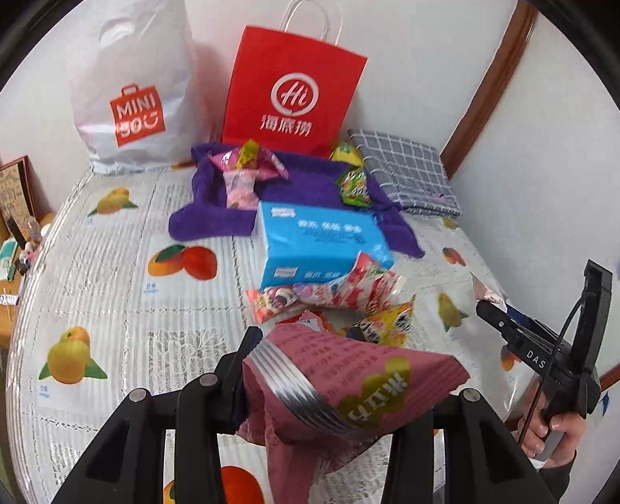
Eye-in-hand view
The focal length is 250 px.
Question: Depth estimate for pixel (333,173), please.
Answer: 19.3 inches

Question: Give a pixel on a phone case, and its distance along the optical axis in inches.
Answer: Not in the image

Question: At which pixel can you see a maroon snack bag, and how far away, in inches?
Answer: (348,393), 2.1 inches

Question: Is there a stiff red paper bag in view?
Answer: Yes

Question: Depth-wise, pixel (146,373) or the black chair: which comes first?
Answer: Not in frame

Question: Give the 3D distance separating pixel (311,179) and the soft blue tissue pack at (320,241).
Answer: 9.6 inches

Question: Checking: how far is the plush purple towel at (304,186) from my camera right now?
Answer: 17.1 inches

